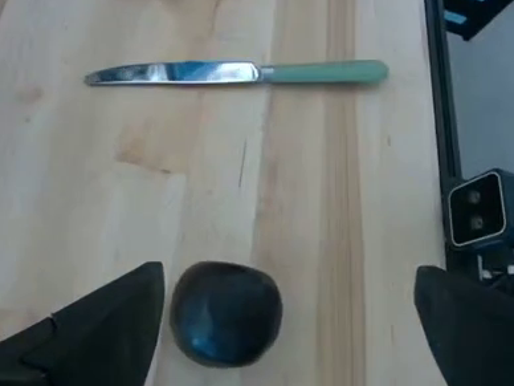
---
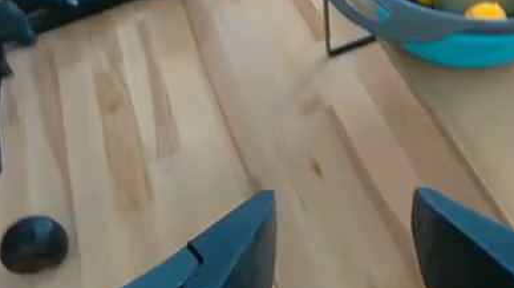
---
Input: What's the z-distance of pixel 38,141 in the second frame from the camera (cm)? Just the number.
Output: 55.7
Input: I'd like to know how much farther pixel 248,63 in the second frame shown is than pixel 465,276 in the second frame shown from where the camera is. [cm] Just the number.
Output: 48.2
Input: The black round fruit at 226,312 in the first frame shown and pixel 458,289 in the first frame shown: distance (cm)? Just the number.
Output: 12.4
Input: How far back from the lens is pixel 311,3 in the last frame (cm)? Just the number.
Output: 59.0
